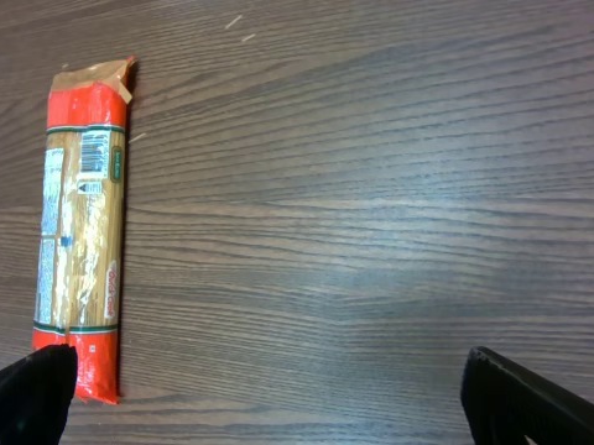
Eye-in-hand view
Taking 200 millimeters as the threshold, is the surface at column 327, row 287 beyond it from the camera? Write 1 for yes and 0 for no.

1

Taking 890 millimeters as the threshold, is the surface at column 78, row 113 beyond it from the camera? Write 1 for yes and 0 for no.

0

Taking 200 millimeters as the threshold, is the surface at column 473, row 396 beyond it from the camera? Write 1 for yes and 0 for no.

0

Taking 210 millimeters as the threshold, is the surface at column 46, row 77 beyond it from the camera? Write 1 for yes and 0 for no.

1

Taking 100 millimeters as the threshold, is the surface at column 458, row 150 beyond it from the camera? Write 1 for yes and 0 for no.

1

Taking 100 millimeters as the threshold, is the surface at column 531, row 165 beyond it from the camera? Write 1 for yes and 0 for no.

1

